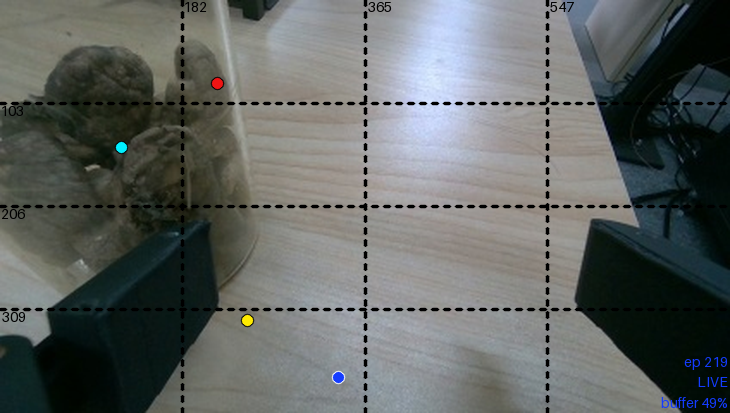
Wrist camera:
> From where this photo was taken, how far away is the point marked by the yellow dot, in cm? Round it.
11 cm
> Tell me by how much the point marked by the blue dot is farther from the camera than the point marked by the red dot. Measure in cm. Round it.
2 cm
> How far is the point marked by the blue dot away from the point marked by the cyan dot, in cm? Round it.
8 cm
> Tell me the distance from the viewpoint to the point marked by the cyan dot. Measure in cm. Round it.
7 cm
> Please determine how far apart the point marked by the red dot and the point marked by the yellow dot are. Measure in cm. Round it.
7 cm
